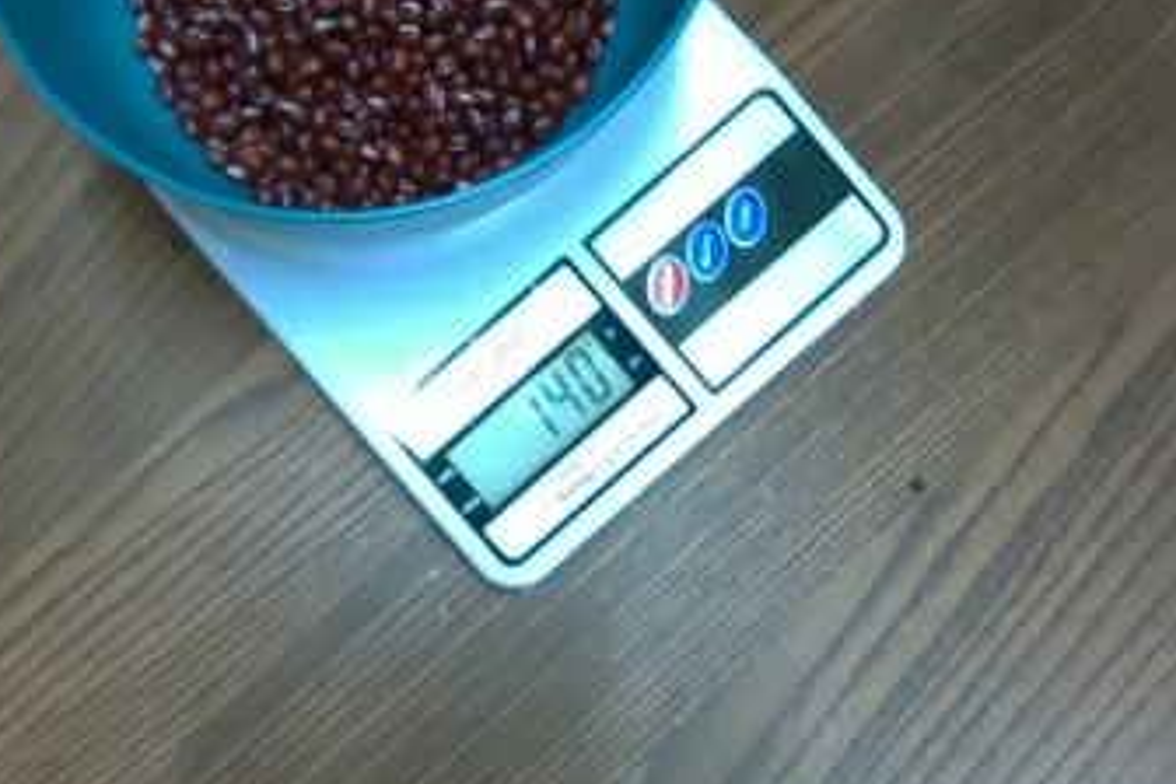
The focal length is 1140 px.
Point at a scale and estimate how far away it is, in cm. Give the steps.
Position in the image: (533, 330)
Edge pixels: (334, 405), (754, 45)
Size in pixels = √((754 − 334)² + (405 − 45)²) = 553 px
True size ≈ 15.3 cm
Distance from the camera = focal length × true size ÷ size in pixels = 1140 × 15.3 ÷ 553 = 31.5 cm
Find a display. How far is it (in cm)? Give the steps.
Position in the image: (572, 393)
Edge pixels: (470, 481), (613, 357)
Size in pixels = √((613 − 470)² + (481 − 357)²) = 189 px
True size ≈ 5.2 cm
Distance from the camera = focal length × true size ÷ size in pixels = 1140 × 5.2 ÷ 189 = 31.4 cm
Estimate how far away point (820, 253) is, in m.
0.31
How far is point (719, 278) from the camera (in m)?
0.31
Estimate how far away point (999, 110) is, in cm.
33.1
